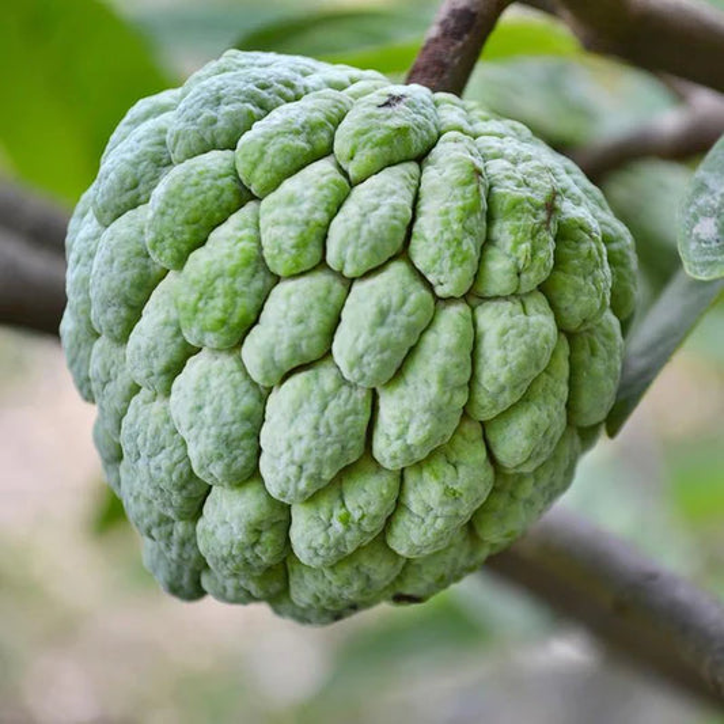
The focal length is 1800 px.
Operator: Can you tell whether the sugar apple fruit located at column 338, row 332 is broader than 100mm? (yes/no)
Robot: No.
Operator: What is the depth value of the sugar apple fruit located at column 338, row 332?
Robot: 241mm.
